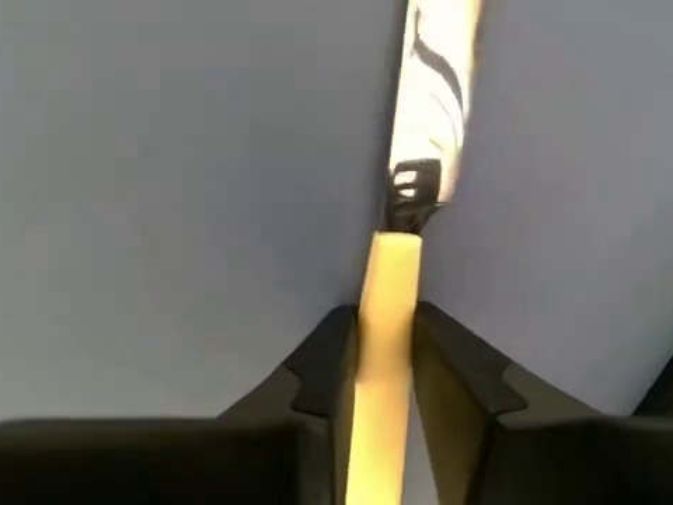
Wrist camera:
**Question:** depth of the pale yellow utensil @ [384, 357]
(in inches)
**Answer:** 3.8 inches.

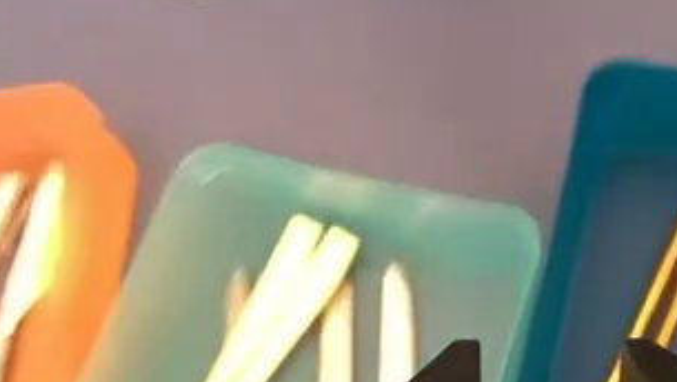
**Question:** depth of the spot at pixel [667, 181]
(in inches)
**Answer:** 14.0 inches.

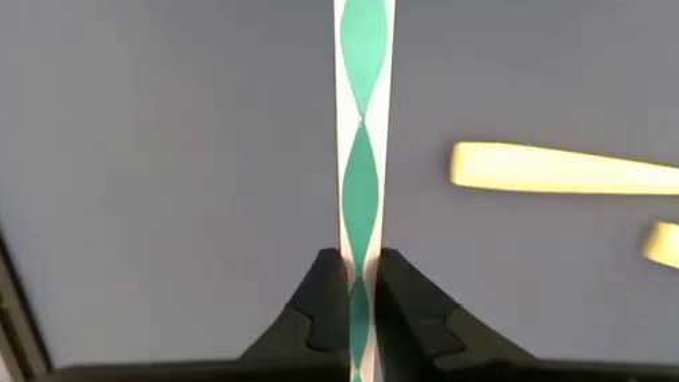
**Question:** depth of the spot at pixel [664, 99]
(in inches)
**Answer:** 7.7 inches.

